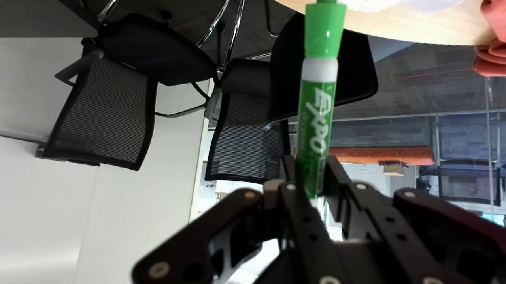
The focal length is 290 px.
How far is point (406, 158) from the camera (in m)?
3.616
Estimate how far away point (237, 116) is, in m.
1.702
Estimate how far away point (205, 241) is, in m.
0.093
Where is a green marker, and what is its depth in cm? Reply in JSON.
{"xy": [318, 106], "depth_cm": 13.9}
